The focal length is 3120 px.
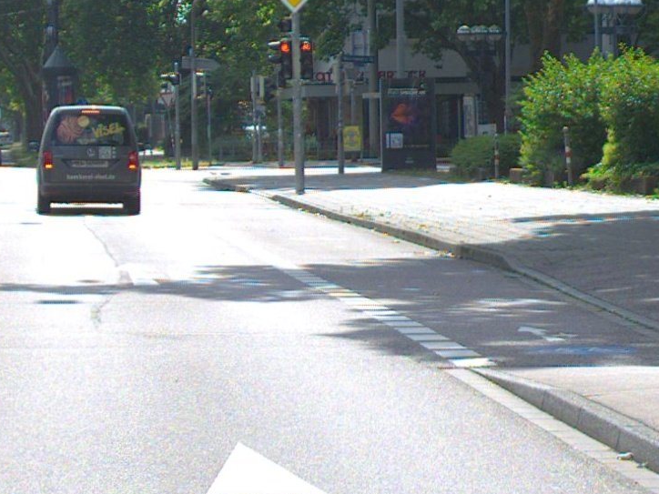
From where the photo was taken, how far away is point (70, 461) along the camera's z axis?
13.7 meters

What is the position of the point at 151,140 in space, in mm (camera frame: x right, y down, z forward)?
(-3025, -1802, 53098)

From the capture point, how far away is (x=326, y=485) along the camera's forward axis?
12888mm

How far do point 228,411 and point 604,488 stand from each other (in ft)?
11.6

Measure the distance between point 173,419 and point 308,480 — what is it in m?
2.56

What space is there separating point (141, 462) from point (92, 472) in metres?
0.52

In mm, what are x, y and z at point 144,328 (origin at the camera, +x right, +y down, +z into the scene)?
(-1286, 563, 21695)

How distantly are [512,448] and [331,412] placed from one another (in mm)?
1811

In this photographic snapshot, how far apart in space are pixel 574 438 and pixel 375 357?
15.7 ft

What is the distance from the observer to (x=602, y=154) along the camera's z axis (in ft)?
186

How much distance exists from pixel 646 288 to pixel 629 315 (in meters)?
2.93

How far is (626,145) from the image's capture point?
58.9m

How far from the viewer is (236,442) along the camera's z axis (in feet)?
47.7

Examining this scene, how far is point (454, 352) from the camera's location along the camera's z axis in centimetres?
1998

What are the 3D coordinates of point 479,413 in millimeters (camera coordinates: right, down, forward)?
(770, 853, 16066)

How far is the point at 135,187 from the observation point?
174ft

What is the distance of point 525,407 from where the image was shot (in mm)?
16386

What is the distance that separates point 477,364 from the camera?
1893cm
